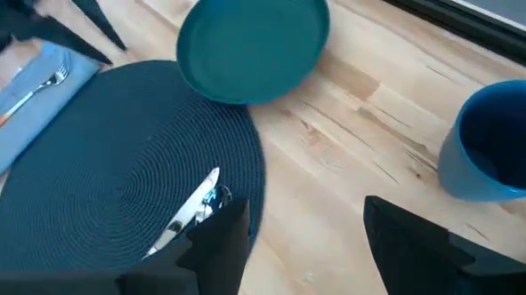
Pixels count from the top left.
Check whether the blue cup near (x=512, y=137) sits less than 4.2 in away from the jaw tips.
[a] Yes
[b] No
b
